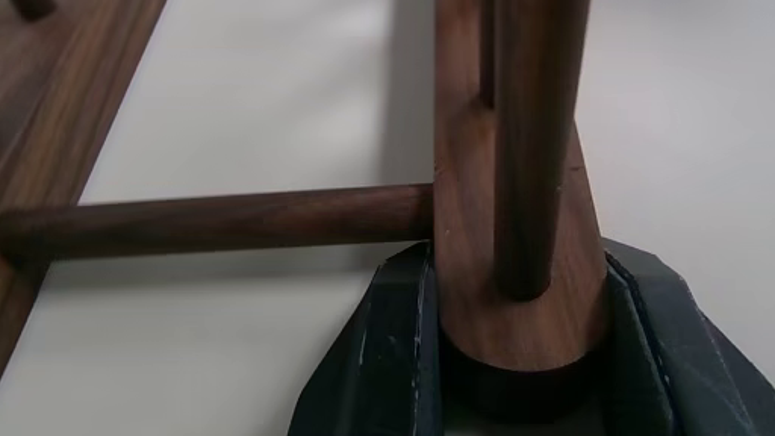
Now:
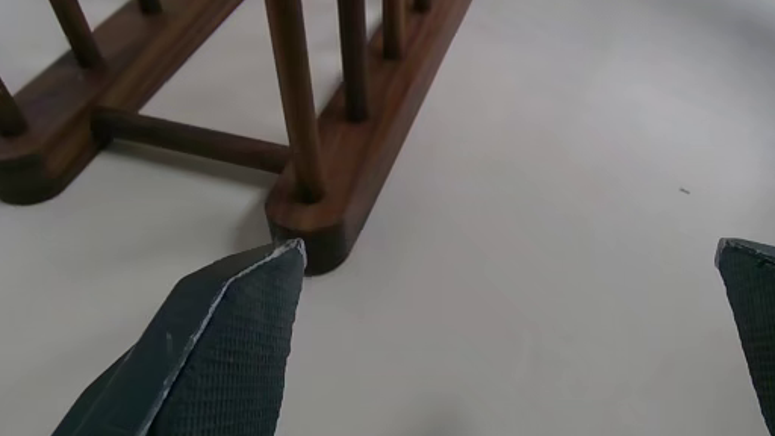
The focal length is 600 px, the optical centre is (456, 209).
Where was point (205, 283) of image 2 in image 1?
on the gripper
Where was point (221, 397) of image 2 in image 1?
on the gripper
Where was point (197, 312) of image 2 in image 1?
on the gripper
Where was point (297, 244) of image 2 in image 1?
on the gripper
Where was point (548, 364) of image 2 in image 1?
out of view
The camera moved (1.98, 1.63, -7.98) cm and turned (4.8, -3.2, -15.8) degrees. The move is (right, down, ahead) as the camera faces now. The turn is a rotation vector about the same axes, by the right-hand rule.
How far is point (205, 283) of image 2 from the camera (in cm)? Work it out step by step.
Match in image 1: it moves with the camera, so can't triangulate
Depth by eye ≈ 7.5 cm
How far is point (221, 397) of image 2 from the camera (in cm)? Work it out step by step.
Match in image 1: it moves with the camera, so can't triangulate
Depth by eye ≈ 7.0 cm
